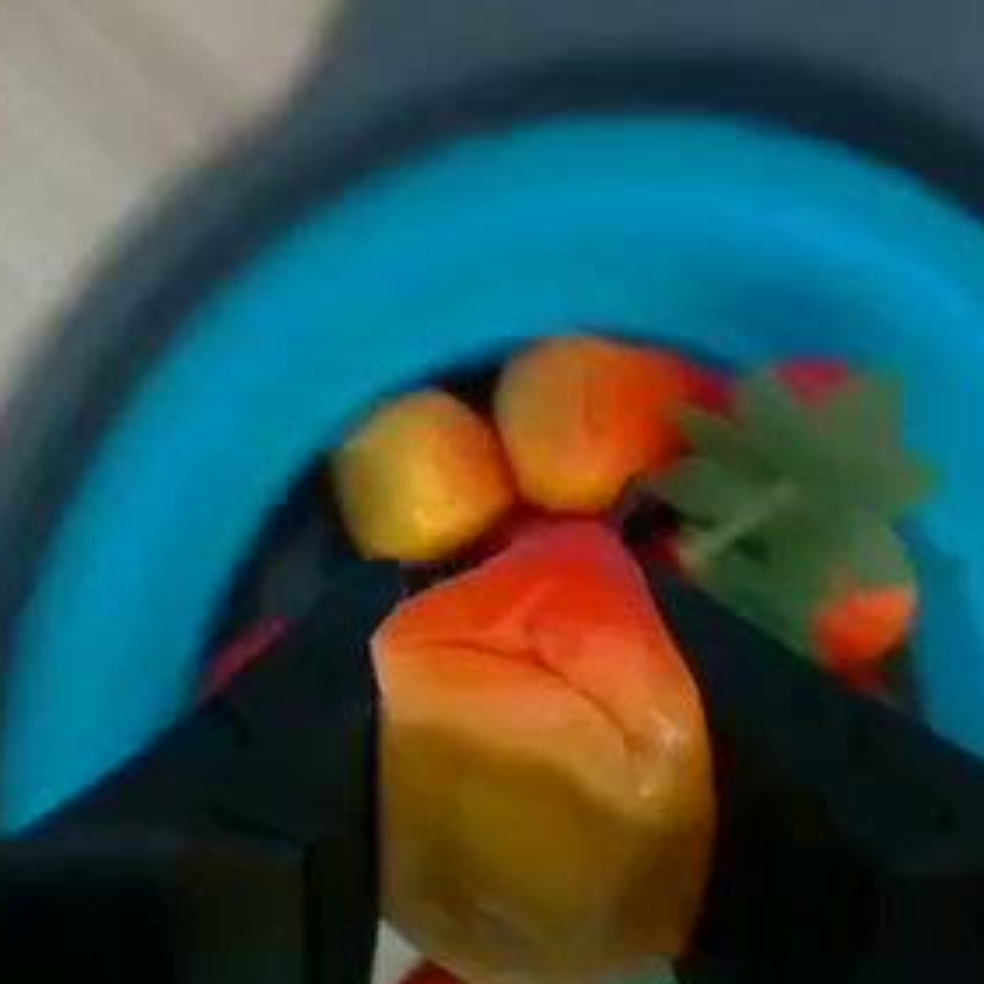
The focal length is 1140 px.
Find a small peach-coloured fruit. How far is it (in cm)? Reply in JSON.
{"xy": [544, 737], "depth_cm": 7.5}
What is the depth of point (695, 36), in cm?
15.0
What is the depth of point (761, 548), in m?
0.17
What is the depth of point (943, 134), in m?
0.16
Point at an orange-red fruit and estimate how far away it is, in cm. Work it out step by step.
Position in the image: (590, 390)
Opposite edges: (512, 470), (661, 353)
Size in pixels = sqrt((661 - 512)^2 + (470 - 353)^2) = 189 px
Actual size ≈ 3.1 cm
Depth = focal length * actual size / size in pixels = 1140 * 3.1 / 189 = 18.7 cm
